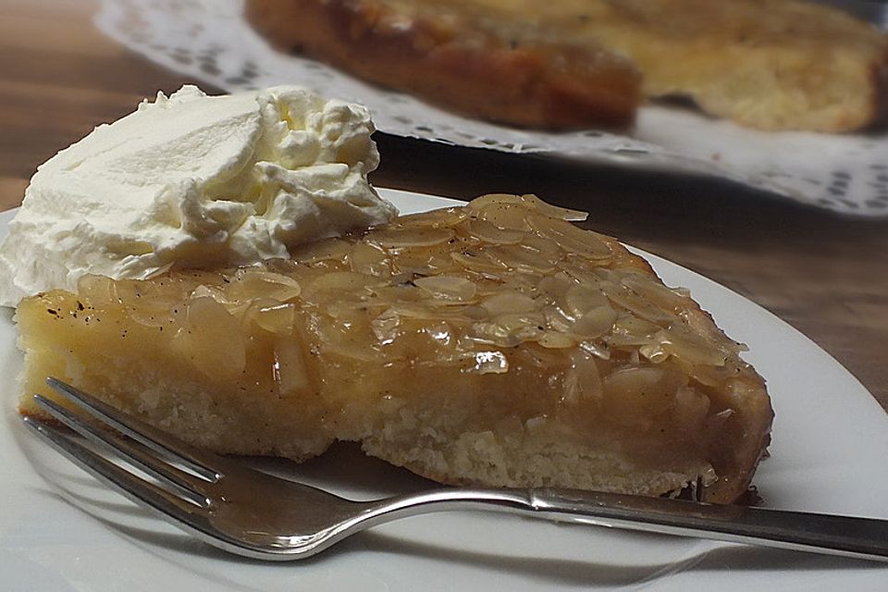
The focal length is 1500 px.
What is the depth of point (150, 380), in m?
0.236
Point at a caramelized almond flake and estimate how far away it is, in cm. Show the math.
Position in the image: (412, 237)
Edge pixels: (373, 238), (453, 235)
Apparent size = √((453 - 373)² + (238 - 235)²) = 80 px
Real size ≈ 1.4 cm
Distance from the camera = focal length × real size / apparent size = 1500 × 1.4 / 80 = 26.2 cm
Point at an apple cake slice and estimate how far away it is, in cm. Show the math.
Position in the image: (427, 356)
Edge pixels: (17, 317), (760, 378)
Apparent size = √((760 - 17)² + (378 - 317)²) = 745 px
Real size ≈ 11.7 cm
Distance from the camera = focal length × real size / apparent size = 1500 × 11.7 / 745 = 23.6 cm
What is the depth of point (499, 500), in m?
0.213
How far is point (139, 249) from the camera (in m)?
0.244
